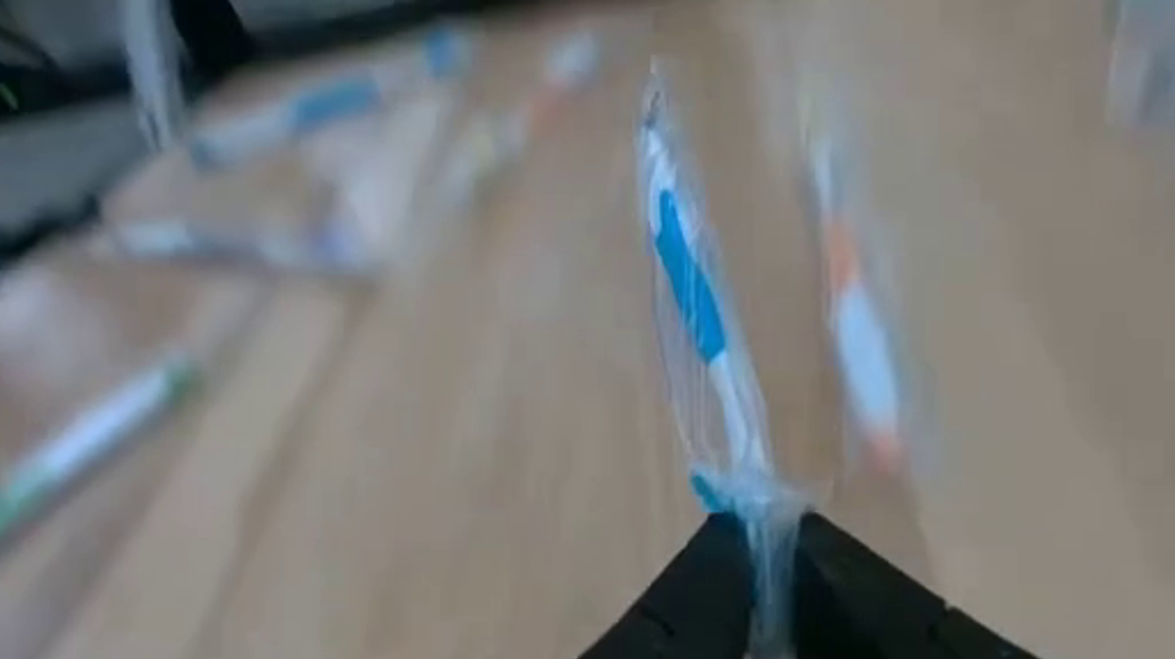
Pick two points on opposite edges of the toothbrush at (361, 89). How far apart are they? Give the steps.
Real span ≈ 19.9 cm
Edges: (193, 161), (471, 43)
Span in the image = √((471 − 193)² + (161 − 43)²) = 302 px
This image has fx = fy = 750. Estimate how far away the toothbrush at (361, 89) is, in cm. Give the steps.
Distance from the camera = focal length × real span ÷ span in the image = 750 × 19.9 ÷ 302 = 49.4 cm
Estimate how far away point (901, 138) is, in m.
0.31
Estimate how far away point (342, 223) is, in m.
0.36
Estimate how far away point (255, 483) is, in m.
0.24
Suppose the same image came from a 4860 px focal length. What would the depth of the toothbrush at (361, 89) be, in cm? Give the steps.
Distance from the camera = focal length × real span ÷ span in the image = 4860 × 19.9 ÷ 302 = 320.2 cm
